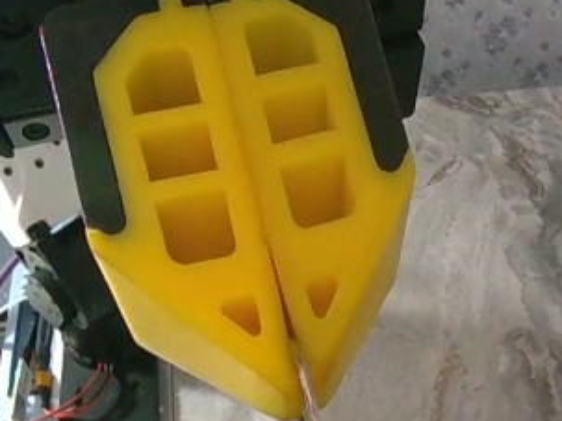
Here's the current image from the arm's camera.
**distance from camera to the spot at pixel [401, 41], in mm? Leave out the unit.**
168

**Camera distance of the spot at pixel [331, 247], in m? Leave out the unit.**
0.110

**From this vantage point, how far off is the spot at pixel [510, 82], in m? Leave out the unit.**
0.846

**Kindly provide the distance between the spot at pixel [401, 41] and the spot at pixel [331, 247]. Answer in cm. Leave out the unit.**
7.7

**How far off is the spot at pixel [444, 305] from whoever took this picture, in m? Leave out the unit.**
0.588

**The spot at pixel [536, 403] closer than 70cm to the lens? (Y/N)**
Y.

